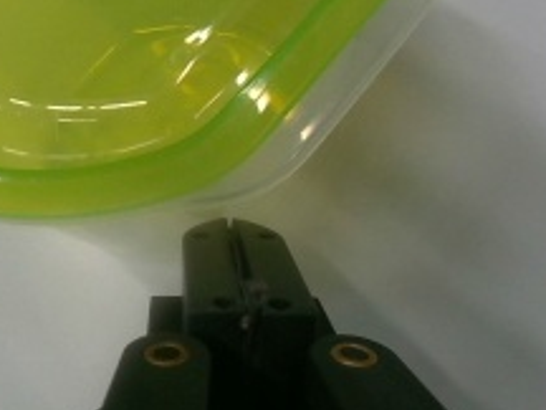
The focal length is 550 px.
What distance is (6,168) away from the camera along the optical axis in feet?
0.451

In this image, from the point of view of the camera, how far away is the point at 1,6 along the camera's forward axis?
167mm

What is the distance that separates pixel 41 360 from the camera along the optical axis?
123 millimetres

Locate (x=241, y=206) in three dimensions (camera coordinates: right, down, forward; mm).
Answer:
(-7, 0, 122)

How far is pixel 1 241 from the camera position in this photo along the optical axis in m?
0.138

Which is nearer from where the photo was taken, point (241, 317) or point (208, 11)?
point (241, 317)

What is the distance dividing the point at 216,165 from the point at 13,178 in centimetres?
5.6

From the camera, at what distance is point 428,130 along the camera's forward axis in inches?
5.55

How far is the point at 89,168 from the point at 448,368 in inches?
3.59

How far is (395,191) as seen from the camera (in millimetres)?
135

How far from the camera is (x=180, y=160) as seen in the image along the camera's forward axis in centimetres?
12.3

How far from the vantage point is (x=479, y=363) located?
11.6cm

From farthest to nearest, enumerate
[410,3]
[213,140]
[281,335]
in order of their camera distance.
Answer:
[410,3], [213,140], [281,335]

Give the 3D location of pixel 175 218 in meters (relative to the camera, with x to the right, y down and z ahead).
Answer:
(-0.023, 0.003, 0.125)

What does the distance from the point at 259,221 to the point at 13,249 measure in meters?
0.068

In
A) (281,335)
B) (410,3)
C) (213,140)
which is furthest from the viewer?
(410,3)

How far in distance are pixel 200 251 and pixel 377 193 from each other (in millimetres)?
56

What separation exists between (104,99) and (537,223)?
0.108 m

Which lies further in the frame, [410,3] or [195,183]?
[410,3]

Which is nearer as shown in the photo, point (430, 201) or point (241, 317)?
point (241, 317)

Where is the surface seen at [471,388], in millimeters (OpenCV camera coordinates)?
(38, 36, 114)

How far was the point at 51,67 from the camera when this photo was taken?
0.157 m
